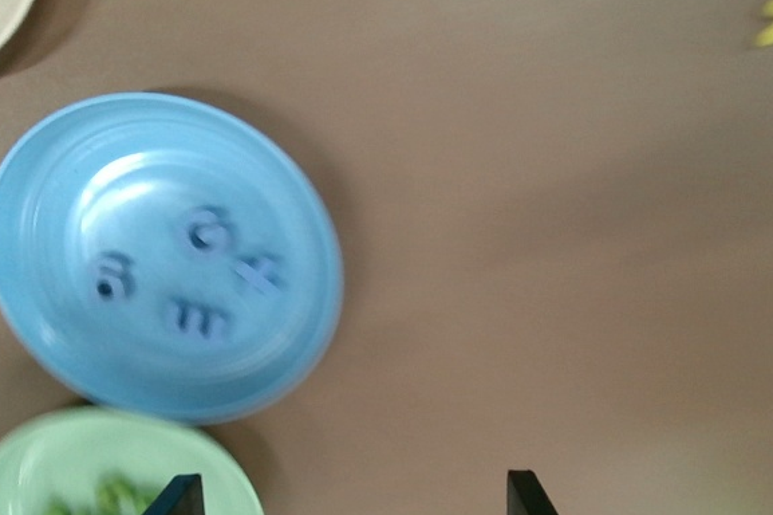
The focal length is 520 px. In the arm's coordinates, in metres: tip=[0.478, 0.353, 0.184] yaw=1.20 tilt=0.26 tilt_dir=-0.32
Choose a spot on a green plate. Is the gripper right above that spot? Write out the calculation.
Green plate: at (58, 458)
Spot straight below the gripper: (365, 280)
Gap right in the image ≈ -0.219 m
Gap up in the image ≈ -0.122 m
Image right, in the arm's axes = (cos(yaw), sin(yaw)) = (cos(1.20), sin(1.20)) = (0.362, 0.932)
Image up, in the arm's axes = (-sin(yaw), cos(yaw)) = (-0.932, 0.362)
Move = gap right × image right + gap up × image up = -0.219 × (0.362, 0.932) + (-0.122) × (-0.932, 0.362) = (0.034, -0.248) m
Goal = tip + move = (0.478, 0.353) + (0.034, -0.248) = (0.512, 0.105) m
Length of the move = √(0.034² + (-0.248)²) = 0.250 m
Lined up (within 0.02 m)? 0.250 ≥ 0.02, so no
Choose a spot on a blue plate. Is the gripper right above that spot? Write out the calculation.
Blue plate: at (165, 264)
Spot straight below the gripper: (365, 280)
Gap right in the image ≈ -0.124 m
Gap up in the image ≈ 0.015 m
Image right, in the arm's axes = (cos(yaw), sin(yaw)) = (cos(1.20), sin(1.20)) = (0.362, 0.932)
Image up, in the arm's axes = (-sin(yaw), cos(yaw)) = (-0.932, 0.362)
Move = gap right × image right + gap up × image up = -0.124 × (0.362, 0.932) + 0.015 × (-0.932, 0.362) = (-0.059, -0.110) m
Goal = tip + move = (0.478, 0.353) + (-0.059, -0.110) = (0.419, 0.243) m
Length of the move = √((-0.059)² + (-0.110)²) = 0.125 m
Lined up (within 0.02 m)? 0.125 ≥ 0.02, so no
